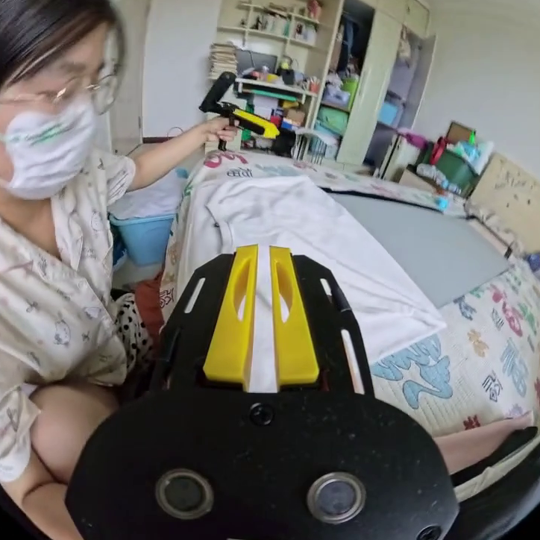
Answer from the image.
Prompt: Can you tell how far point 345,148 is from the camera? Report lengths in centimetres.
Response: Its depth is about 351.3 cm.

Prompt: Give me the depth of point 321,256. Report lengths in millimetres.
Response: Approximately 591 mm.

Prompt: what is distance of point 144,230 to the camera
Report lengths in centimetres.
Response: The depth is 123.0 cm.

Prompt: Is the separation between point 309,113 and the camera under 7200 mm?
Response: yes

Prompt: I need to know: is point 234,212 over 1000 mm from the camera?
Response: no

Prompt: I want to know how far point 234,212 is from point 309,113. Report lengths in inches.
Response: I'd say 139.2 in.

